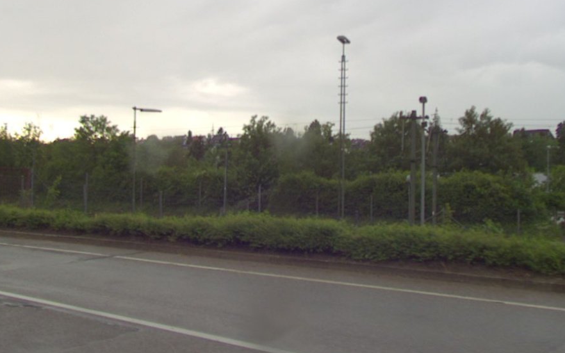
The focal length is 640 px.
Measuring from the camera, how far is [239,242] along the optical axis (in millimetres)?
12004

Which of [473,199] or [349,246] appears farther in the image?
[473,199]

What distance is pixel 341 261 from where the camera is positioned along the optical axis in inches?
409

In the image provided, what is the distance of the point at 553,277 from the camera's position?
8.48 metres

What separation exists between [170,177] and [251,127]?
37.1ft

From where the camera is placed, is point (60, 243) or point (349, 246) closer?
point (349, 246)

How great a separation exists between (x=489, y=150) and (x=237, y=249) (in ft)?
170

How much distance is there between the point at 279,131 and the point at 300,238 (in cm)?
6336

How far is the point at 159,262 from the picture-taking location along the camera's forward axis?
10947 millimetres

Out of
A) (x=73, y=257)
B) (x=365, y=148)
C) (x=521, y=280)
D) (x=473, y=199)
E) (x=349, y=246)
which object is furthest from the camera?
(x=365, y=148)

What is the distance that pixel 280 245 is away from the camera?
11.2 metres

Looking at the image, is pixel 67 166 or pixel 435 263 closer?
pixel 435 263

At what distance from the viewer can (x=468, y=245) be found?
931cm

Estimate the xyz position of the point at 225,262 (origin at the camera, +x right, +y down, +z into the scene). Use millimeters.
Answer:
(-971, 1408, 10709)

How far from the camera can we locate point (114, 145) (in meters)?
73.9

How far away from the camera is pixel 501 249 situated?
9.04m

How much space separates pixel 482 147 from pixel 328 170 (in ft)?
49.9

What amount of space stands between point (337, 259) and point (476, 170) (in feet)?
175

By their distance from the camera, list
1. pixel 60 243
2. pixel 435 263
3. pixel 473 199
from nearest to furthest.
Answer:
1. pixel 435 263
2. pixel 60 243
3. pixel 473 199

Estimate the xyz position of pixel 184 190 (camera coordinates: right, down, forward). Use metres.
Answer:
(-10.43, 1.48, 67.63)

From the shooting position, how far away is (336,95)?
39820 millimetres

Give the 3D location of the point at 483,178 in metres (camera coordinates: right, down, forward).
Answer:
(16.48, 0.14, 53.66)

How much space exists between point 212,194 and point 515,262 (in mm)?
58123
